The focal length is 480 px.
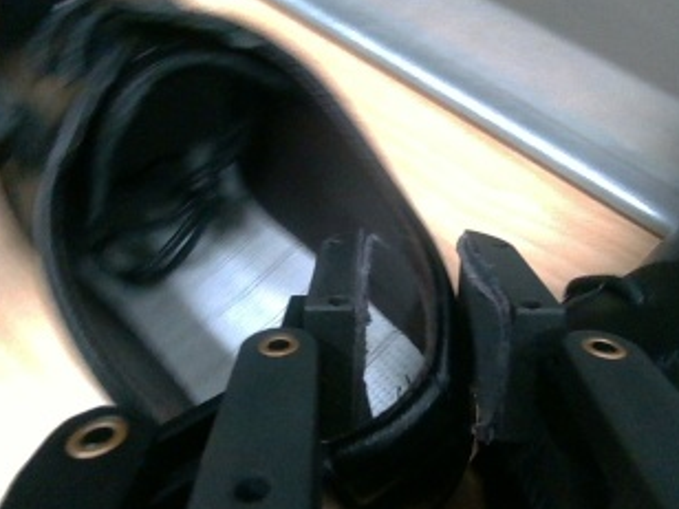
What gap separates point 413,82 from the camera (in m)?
0.238

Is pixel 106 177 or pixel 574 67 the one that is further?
pixel 574 67

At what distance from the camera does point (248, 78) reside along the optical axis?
161 millimetres

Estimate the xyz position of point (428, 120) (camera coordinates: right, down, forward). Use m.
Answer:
(0.044, -0.065, 0.230)

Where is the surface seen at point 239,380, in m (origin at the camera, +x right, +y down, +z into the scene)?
(-0.013, 0.017, 0.064)

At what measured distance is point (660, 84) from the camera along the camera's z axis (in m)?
0.233

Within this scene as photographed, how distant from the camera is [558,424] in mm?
65

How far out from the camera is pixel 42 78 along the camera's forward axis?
0.513ft

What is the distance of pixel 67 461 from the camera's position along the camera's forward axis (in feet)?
0.182

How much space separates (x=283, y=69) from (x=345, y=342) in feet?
0.356

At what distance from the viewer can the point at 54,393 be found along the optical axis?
17.4 centimetres

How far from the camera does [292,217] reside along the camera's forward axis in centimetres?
18.9

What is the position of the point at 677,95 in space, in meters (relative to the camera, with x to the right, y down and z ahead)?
(0.171, -0.080, 0.230)

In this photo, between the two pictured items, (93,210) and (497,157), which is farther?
(497,157)

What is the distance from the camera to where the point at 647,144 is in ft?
0.709

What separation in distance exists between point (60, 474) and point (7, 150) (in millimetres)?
152

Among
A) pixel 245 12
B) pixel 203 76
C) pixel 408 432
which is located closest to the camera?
pixel 408 432

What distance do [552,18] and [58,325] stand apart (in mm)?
284

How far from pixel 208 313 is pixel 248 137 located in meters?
0.067

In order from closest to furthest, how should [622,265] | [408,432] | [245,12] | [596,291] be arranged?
[408,432]
[596,291]
[622,265]
[245,12]

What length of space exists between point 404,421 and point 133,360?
0.113 metres

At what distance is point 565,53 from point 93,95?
0.225 m
